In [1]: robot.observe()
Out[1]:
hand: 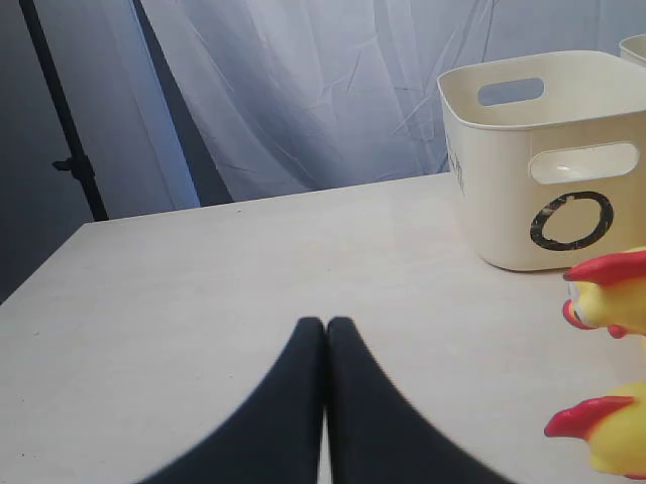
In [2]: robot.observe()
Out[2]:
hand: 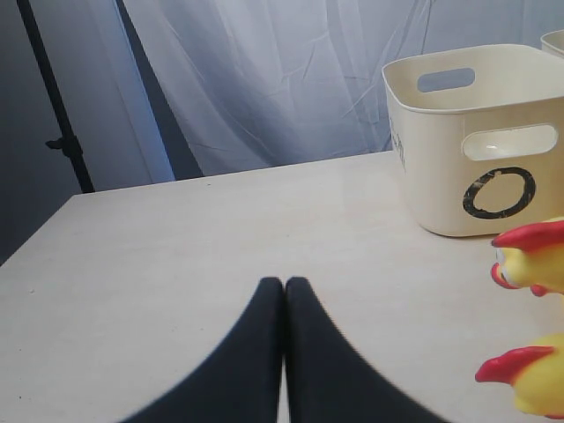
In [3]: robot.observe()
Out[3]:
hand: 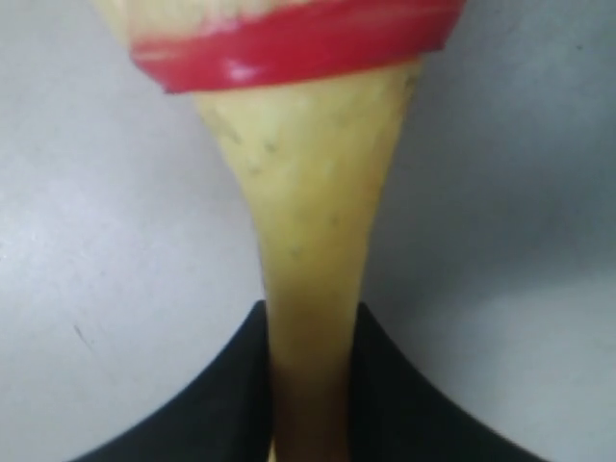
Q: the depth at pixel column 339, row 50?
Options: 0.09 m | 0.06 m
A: 0.06 m
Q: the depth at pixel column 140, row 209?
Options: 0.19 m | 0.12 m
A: 0.12 m
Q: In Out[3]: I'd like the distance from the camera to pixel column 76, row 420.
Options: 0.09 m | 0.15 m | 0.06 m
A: 0.15 m
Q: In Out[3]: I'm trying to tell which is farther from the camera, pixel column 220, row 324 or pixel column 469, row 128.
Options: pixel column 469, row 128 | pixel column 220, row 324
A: pixel column 220, row 324
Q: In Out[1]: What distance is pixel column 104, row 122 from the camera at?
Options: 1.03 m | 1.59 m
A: 1.03 m
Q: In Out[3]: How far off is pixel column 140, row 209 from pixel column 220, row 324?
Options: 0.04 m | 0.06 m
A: 0.04 m
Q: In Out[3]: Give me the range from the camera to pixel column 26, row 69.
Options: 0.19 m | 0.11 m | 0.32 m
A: 0.11 m
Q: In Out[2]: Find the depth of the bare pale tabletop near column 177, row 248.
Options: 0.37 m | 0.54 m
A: 0.54 m
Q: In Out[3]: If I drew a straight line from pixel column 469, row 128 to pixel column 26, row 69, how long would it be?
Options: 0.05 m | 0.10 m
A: 0.10 m
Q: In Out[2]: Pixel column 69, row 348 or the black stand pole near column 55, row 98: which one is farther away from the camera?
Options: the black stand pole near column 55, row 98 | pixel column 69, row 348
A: the black stand pole near column 55, row 98
